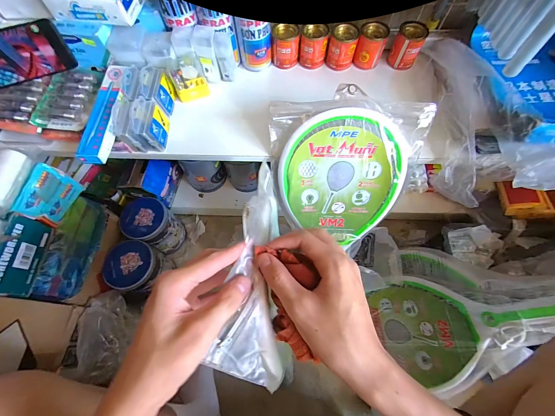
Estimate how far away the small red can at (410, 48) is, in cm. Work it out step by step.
Endpoints: (418, 21), (395, 69)
Actual span: about 10.8 cm
Apparent span = sqrt((418 - 395)^2 + (69 - 21)^2) = 53 px
Focal length: about 260 px
Distance from the camera = focal length * actual span / apparent span = 260 * 10.8 / 53 = 53.0 cm
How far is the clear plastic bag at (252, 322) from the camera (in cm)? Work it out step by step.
Endpoints: (266, 163), (212, 368)
Actual span: about 24.1 cm
Apparent span = sqrt((266 - 212)^2 + (368 - 163)^2) = 212 px
Distance from the camera = focal length * actual span / apparent span = 260 * 24.1 / 212 = 29.6 cm
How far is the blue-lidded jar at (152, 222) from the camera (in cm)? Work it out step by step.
Endpoints: (122, 210), (186, 237)
Actual span: about 19.1 cm
Apparent span = sqrt((186 - 122)^2 + (237 - 210)^2) = 69 px
Distance from the camera = focal length * actual span / apparent span = 260 * 19.1 / 69 = 72.0 cm
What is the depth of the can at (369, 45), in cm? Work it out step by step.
Endpoints: (377, 21), (365, 70)
Actual span: about 10.2 cm
Apparent span = sqrt((377 - 365)^2 + (70 - 21)^2) = 50 px
Distance from the camera = focal length * actual span / apparent span = 260 * 10.2 / 50 = 53.0 cm
